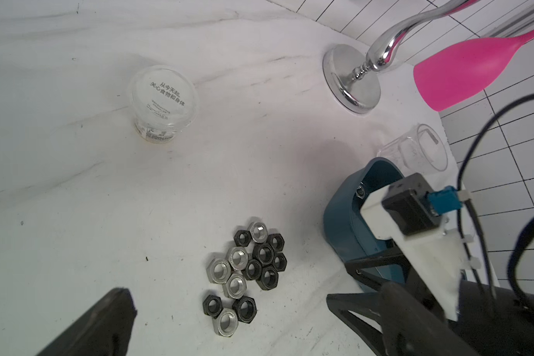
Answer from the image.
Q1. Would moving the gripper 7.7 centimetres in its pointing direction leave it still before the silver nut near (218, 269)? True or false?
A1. True.

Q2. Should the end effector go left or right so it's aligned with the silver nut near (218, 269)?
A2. left

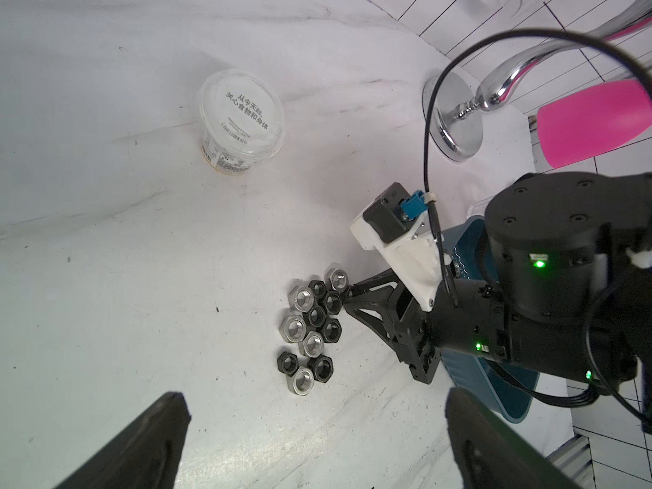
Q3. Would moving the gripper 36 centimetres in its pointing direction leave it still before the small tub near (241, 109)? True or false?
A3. False.

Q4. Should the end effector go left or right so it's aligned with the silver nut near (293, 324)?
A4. left

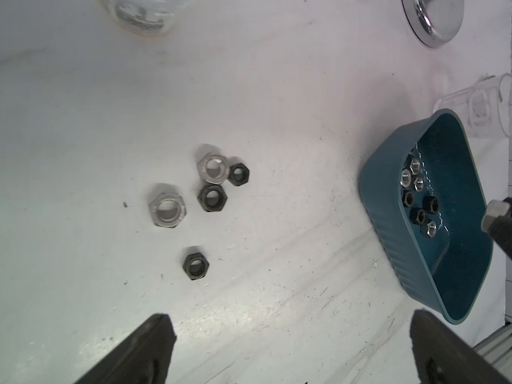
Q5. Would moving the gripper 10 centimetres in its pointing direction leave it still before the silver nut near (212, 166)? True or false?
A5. True.

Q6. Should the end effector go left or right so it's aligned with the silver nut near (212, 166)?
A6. left

